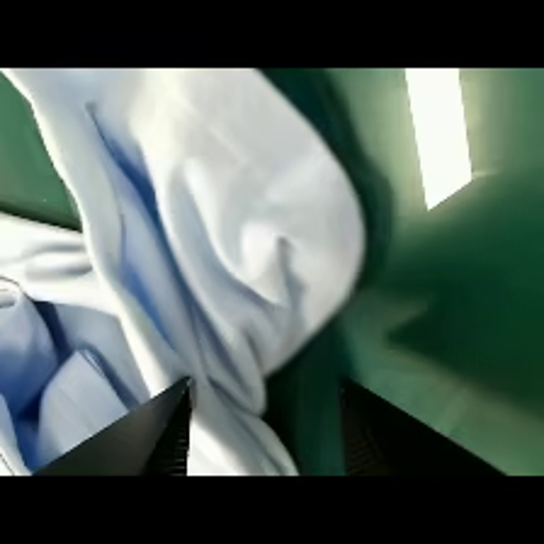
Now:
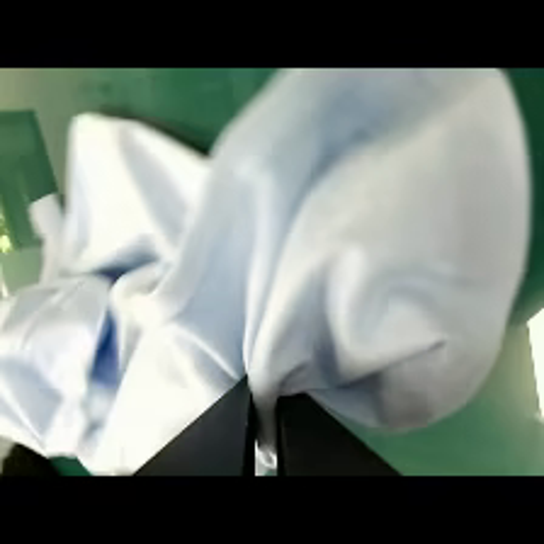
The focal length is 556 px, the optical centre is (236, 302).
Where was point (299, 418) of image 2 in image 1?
on the gripper
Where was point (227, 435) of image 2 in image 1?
on the gripper
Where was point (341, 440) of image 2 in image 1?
on the gripper
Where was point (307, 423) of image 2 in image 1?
on the gripper
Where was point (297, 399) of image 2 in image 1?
on the gripper
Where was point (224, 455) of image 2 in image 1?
on the gripper
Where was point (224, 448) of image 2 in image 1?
on the gripper
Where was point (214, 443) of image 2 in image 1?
on the gripper
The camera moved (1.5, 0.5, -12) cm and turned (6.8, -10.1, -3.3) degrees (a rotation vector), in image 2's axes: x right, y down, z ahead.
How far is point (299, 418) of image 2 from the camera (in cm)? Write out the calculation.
Match in image 1: it moves with the camera, so can't triangulate
Depth by eye ≈ 15.6 cm
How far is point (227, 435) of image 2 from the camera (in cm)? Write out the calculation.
Match in image 1: it moves with the camera, so can't triangulate
Depth by eye ≈ 14.6 cm
